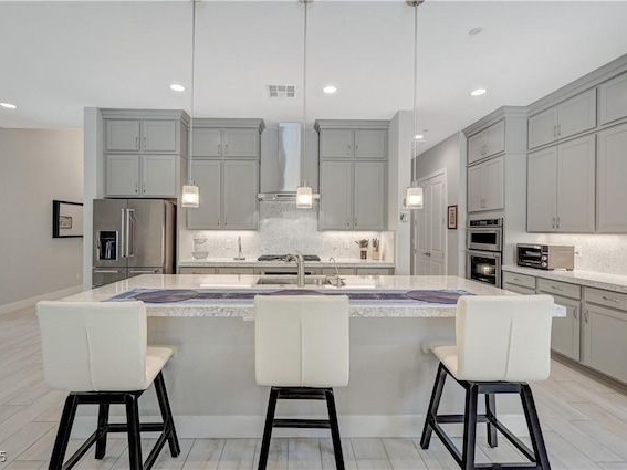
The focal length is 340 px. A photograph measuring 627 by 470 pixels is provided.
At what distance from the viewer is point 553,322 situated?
3.60 m

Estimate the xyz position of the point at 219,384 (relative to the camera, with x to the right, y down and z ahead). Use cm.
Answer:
(-60, 95, 212)

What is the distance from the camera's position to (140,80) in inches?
132

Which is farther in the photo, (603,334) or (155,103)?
(155,103)

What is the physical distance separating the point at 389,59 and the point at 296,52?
2.70ft

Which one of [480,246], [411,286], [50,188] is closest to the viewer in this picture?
[411,286]

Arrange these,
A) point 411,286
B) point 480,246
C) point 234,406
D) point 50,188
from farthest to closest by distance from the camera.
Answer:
point 50,188
point 480,246
point 411,286
point 234,406

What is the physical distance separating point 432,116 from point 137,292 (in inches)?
161

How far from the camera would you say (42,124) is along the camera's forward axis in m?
4.76

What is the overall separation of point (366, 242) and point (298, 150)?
1666 millimetres

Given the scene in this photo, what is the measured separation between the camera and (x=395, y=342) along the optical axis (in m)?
2.20

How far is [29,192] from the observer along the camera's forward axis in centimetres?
551

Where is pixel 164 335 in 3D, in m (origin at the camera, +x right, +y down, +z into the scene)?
(-0.94, 0.63, 2.09)

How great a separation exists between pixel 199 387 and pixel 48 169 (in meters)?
5.96

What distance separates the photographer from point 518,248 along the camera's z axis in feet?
13.8

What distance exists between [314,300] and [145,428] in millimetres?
1250

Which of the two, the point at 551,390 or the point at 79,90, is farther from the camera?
the point at 79,90

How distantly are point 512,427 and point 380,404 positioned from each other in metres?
0.89

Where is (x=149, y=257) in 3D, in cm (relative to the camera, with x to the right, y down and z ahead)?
(-203, 27, 409)

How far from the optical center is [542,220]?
410 cm

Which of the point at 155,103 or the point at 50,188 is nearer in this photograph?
the point at 155,103

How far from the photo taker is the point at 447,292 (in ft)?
7.66

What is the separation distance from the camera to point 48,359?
1.52 meters
